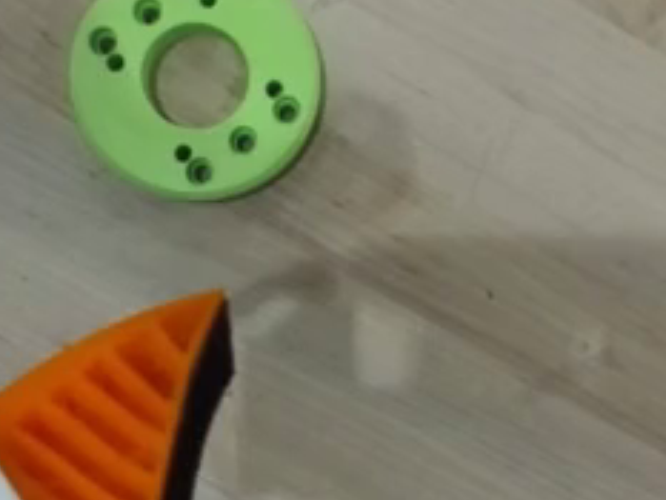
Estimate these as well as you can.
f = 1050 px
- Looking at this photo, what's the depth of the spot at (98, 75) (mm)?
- About 380 mm.
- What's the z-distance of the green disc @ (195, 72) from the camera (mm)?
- About 392 mm.
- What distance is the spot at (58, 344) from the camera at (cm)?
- About 39.7 cm.
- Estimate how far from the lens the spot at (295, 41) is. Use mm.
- About 379 mm.
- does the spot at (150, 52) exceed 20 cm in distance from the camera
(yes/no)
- Yes.
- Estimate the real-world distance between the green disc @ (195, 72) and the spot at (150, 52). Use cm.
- About 1.9 cm.
